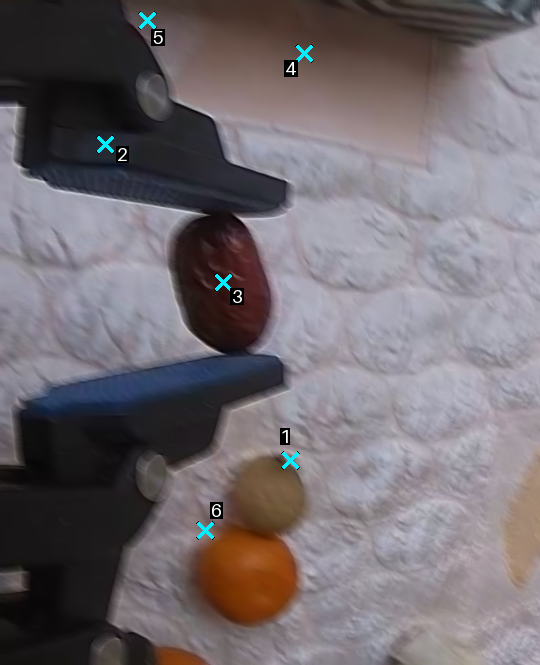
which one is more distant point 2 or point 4 point 4
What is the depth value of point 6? 190 mm
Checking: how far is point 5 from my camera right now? 157 mm
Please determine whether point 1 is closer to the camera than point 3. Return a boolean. false
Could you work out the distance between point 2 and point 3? 43 mm
